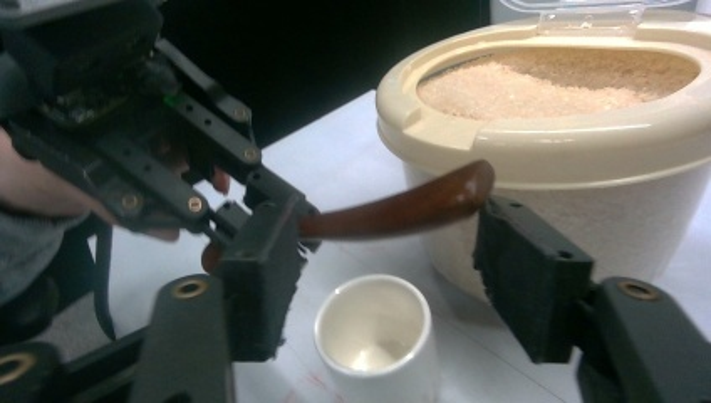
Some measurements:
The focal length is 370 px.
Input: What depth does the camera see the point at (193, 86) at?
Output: 16.8 cm.
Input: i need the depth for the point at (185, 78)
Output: 16.7 cm.
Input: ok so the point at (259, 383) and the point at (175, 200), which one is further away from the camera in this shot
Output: The point at (259, 383).
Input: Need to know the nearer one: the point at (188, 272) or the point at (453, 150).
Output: The point at (453, 150).
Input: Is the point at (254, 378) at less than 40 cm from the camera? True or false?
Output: True.
